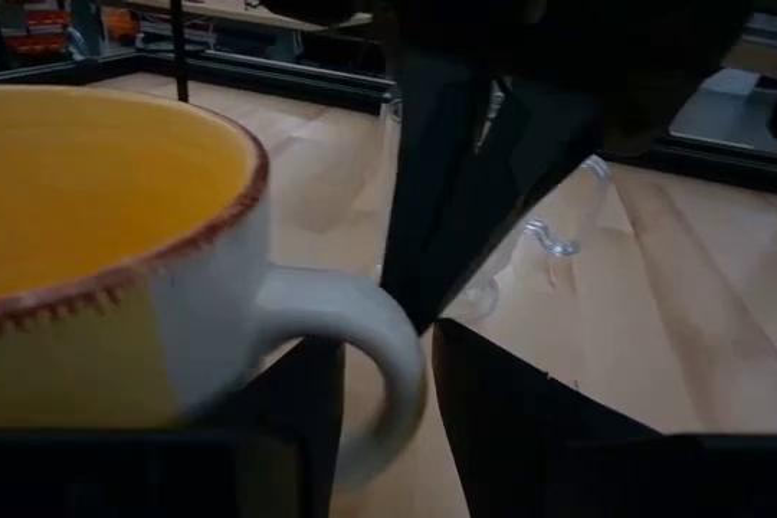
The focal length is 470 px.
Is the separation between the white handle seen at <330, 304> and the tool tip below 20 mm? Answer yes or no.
No.

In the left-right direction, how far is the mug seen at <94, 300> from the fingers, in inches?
Relative to the jaws, the side-to-side position of the mug seen at <94, 300> is 1.6 in to the left.

